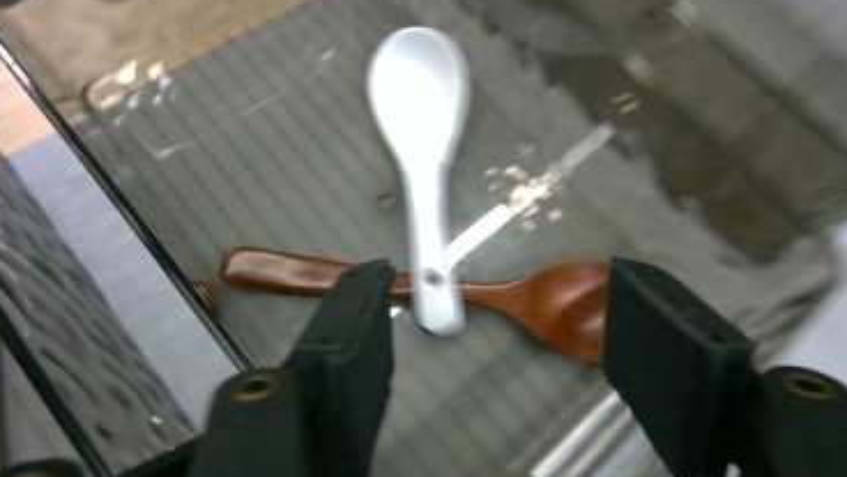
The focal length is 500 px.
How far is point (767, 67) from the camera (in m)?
0.28
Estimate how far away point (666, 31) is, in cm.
27.6
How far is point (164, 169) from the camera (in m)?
0.21
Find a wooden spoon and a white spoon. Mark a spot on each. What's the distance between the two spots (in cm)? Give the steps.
Wooden spoon: at (553, 300), depth ≈ 19.6 cm
White spoon: at (417, 70), depth ≈ 22.0 cm
Gap in the image plane ≈ 11.4 cm
Depth gap = 22.0 - 19.6 = 2.4 cm
Straight-line distance = √(gap in the image plane² + depth gap²) = √(11.4² + 2.4²) = 11.6 cm
